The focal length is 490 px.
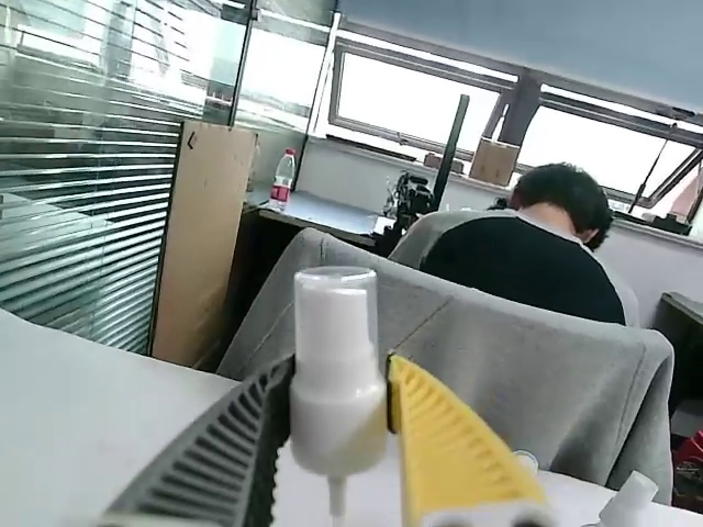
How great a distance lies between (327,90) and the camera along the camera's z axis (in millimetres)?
1958

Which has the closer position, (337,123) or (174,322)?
(174,322)

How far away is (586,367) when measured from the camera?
1.768ft

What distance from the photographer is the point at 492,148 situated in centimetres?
193.9

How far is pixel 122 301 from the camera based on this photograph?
2.907 feet

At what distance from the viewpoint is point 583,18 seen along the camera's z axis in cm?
182.8

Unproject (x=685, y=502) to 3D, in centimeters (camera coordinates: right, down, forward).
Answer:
(103.8, 74.3, 153.4)

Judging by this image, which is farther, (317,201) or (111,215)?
(317,201)

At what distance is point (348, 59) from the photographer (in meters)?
1.940

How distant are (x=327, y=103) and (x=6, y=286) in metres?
1.541

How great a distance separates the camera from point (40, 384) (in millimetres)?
480

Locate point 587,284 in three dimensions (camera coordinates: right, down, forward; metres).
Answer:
(0.360, 0.032, 0.766)

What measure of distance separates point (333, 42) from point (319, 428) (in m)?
1.991

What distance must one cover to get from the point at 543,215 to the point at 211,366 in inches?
36.08

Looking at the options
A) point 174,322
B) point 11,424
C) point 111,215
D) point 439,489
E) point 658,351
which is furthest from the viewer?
point 174,322

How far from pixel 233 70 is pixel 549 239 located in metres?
0.773

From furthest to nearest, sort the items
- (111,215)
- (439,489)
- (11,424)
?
(111,215)
(11,424)
(439,489)

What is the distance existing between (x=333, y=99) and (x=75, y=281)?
144.0 cm

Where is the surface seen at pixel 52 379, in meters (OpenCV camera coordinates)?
(-0.298, 0.115, 0.494)

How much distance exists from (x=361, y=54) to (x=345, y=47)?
68mm

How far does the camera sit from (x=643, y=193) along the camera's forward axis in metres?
2.059

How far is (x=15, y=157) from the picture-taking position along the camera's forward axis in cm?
60.6

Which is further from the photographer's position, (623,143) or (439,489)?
(623,143)
